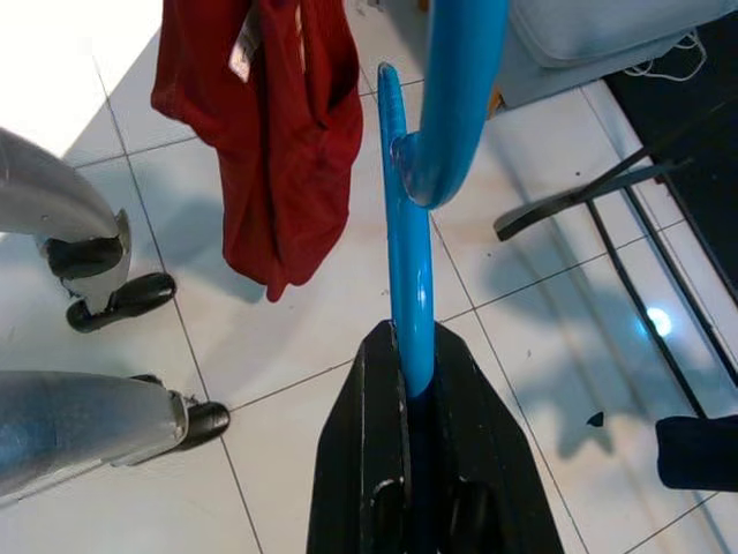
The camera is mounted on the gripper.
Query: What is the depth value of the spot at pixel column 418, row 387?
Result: Maybe 8.1 centimeters.
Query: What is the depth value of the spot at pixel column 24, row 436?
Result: Maybe 30.1 centimeters.
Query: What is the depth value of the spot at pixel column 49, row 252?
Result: Maybe 48.7 centimeters.
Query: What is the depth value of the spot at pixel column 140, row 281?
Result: Maybe 85.8 centimeters.
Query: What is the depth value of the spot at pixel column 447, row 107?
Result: Maybe 5.5 centimeters.
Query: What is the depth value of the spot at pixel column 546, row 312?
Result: Maybe 100.3 centimeters.
